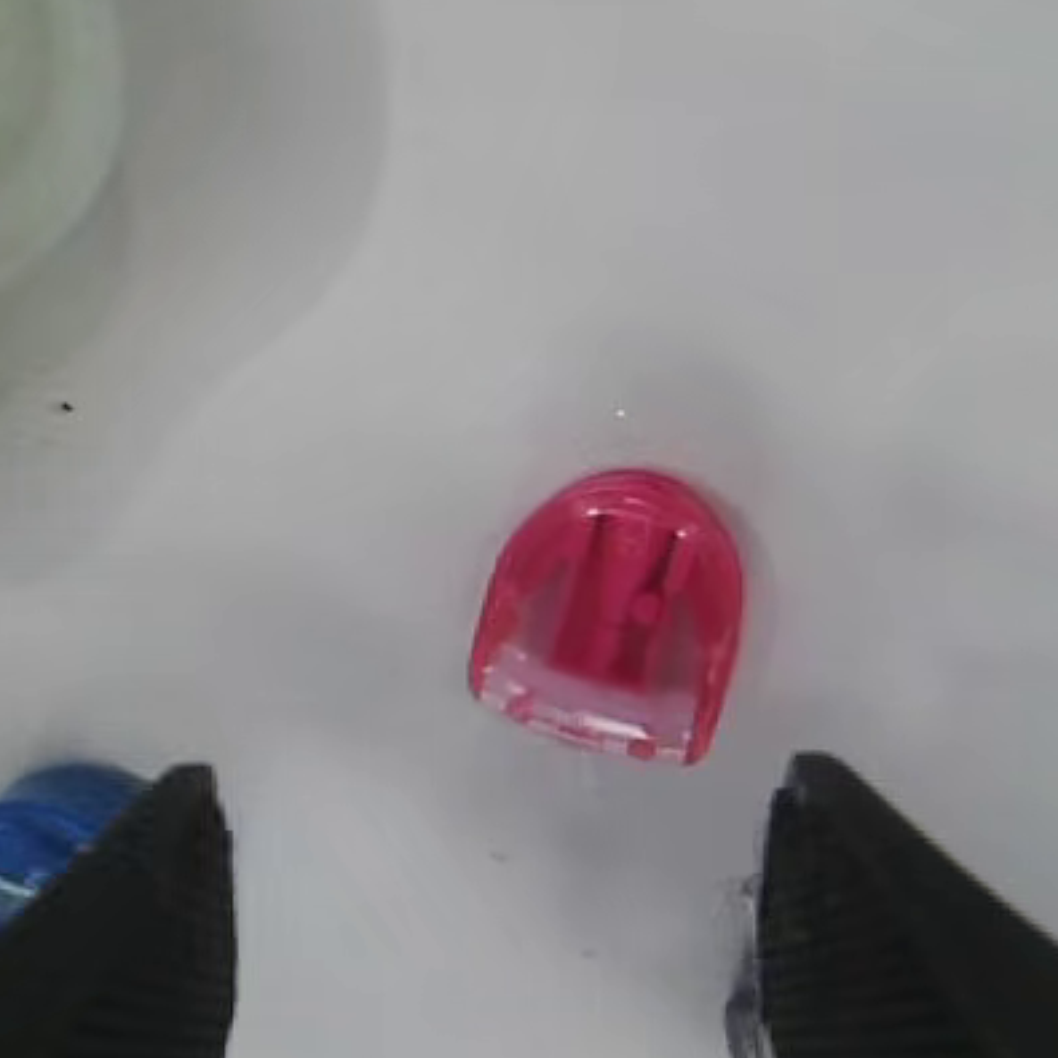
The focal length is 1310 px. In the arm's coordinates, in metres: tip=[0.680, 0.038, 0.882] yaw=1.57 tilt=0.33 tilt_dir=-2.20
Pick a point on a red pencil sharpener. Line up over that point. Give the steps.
Red pencil sharpener: at (609, 612)
Going straight down, the gripper lands at: (604, 594)
Error right in the image ≈ 0.001 m
Error up in the image ≈ -0.002 m
Image right, in the arm's axes = (cos(yaw), sin(yaw)) = (cos(1.57), sin(1.57)) = (0.001, 1.000)
Image up, in the arm's axes = (-sin(yaw), cos(yaw)) = (-1.000, 0.001)
Move = error right × image right + error up × image up = 0.001 × (0.001, 1.000) + (-0.002) × (-1.000, 0.001) = (0.002, 0.001) m
Target = tip + move = (0.680, 0.038) + (0.002, 0.001) = (0.682, 0.039) m
Distance to move = √(0.002² + 0.001²) = 0.002 m
Lined up already (within 0.02 m)? 0.002 < 0.02, so yes
